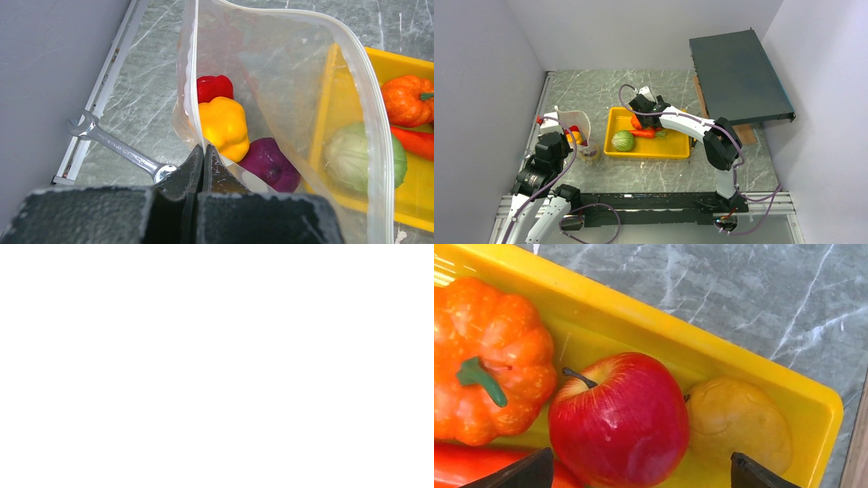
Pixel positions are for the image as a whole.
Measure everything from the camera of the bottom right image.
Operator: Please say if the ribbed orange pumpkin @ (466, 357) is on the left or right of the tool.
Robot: left
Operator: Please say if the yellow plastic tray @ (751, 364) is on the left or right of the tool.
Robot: right
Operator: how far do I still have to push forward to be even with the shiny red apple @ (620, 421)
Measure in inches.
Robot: Around 0.9 in forward.
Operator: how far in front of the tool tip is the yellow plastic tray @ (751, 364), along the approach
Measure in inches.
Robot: 2.6 in or so.
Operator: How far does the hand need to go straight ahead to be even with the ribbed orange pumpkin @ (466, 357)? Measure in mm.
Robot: Approx. 37 mm.
